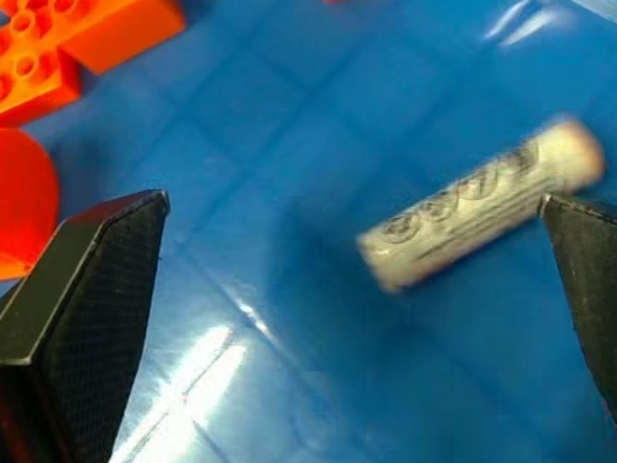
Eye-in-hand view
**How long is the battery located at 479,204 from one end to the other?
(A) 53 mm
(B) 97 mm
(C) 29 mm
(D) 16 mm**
A

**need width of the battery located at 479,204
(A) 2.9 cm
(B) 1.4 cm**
B

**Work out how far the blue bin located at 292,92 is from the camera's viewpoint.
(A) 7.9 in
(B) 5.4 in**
B

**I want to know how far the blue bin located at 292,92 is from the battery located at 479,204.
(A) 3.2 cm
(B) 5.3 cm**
B

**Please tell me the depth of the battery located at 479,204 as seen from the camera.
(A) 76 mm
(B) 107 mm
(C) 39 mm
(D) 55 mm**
B

